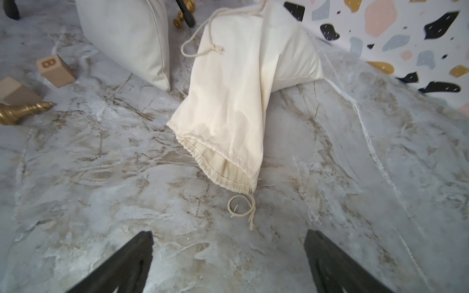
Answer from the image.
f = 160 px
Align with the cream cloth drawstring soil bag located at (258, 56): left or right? right
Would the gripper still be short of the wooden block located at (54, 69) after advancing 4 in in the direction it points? yes
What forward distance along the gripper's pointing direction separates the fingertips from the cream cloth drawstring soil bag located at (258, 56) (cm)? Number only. 17.3
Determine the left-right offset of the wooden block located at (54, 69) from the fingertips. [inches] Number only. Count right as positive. -10.8
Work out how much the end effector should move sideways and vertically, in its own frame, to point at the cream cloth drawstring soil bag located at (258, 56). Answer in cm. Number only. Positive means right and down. (3.3, -8.9)
